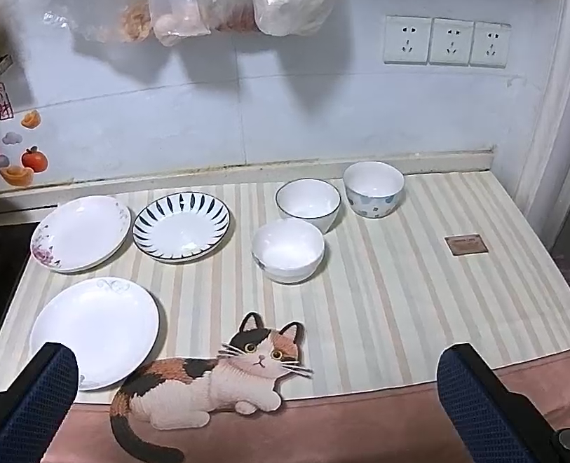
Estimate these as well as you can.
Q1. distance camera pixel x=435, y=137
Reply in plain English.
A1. From the viewpoint of this photo, pixel x=435, y=137 is 0.843 meters away.

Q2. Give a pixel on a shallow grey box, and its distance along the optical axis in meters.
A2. I'd need a view that shows the shallow grey box, and this one doesn't.

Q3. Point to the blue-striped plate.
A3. x=181, y=229

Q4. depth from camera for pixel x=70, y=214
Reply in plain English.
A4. Pixel x=70, y=214 lies at roughly 0.803 meters from the camera.

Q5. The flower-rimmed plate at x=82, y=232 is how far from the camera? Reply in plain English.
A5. The flower-rimmed plate at x=82, y=232 sits 0.768 meters from the camera.

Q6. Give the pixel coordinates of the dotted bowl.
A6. x=373, y=187

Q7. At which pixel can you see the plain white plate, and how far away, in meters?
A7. x=94, y=330, 0.594 meters

